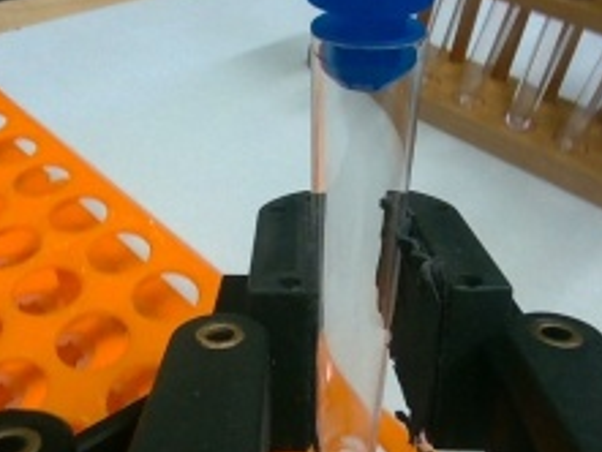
(1) I need to know which of the point at (181, 358) and the point at (156, 115) is farther from the camera.
Solution: point at (156, 115)
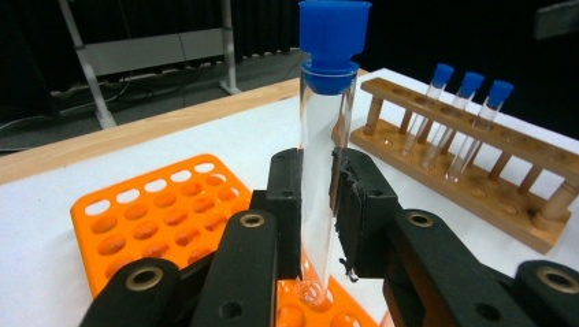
(2) I need to know which of the point at (123, 92) and the point at (29, 262) is farther from the camera.
Solution: point at (123, 92)
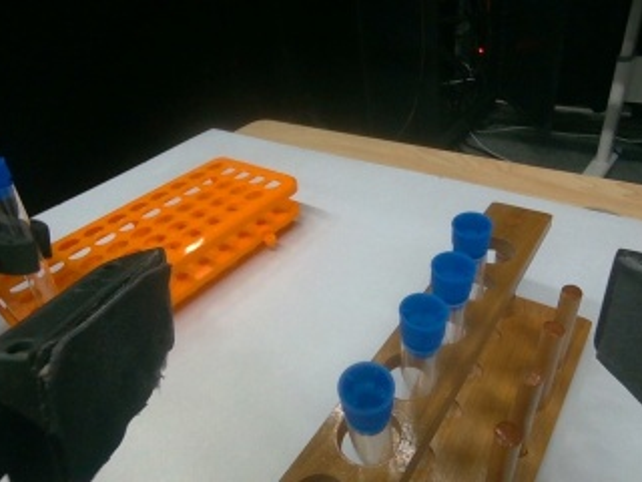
(3) I need to know which of the point at (229, 348) and the point at (324, 85) is farther from the camera.
Solution: point at (324, 85)
